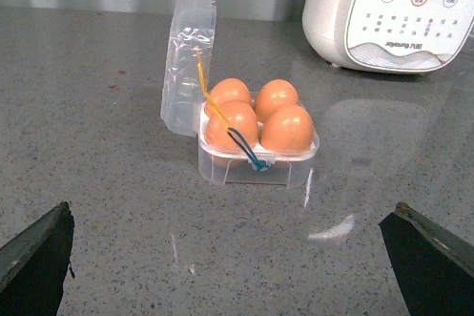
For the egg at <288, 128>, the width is 4.0cm.
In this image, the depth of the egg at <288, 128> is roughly 29.9cm.
